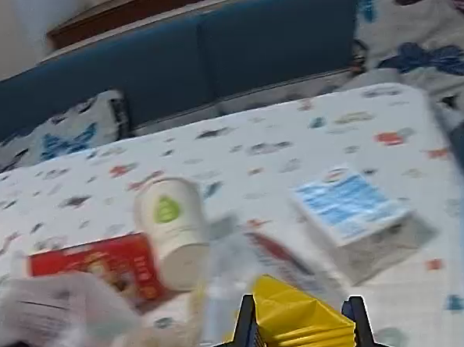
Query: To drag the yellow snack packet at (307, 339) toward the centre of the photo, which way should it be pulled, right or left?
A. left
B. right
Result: A. left
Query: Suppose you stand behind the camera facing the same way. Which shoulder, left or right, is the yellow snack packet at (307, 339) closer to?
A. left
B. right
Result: B. right
